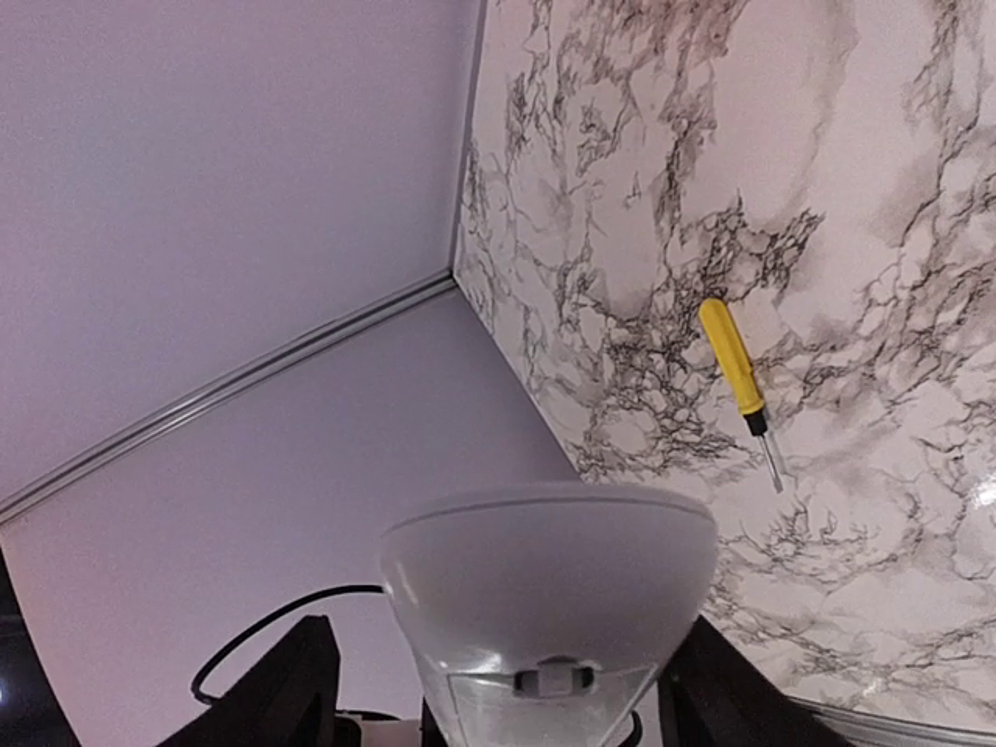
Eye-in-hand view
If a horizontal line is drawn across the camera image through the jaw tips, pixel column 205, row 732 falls below it.
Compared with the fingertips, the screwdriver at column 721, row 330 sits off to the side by 15 cm to the right.
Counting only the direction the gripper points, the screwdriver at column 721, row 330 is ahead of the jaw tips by 24 cm.
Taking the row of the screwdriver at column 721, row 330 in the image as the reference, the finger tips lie below it.
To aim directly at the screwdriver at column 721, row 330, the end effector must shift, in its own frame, down.
